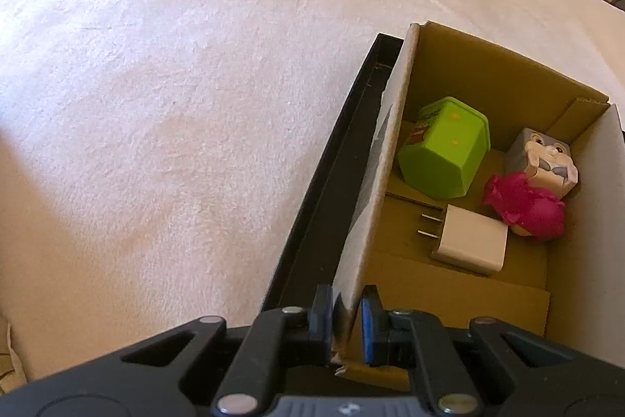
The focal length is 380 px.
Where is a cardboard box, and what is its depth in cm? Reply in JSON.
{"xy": [571, 289], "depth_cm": 20.0}
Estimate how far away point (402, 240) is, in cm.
23.7
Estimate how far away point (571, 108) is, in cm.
21.4
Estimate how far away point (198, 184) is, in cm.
24.4
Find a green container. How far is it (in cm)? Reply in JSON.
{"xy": [444, 149], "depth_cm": 21.7}
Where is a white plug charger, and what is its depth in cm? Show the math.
Pixel: (473, 241)
Opposite edges: (454, 265), (471, 211)
Size in the image = sqrt((471 - 454)**2 + (265 - 211)**2) = 57 px
Actual size ~ 3.5 cm
Depth = focal length * actual size / size in the image = 380 * 3.5 / 57 = 23.3 cm
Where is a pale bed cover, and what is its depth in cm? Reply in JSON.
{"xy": [158, 76], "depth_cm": 28.2}
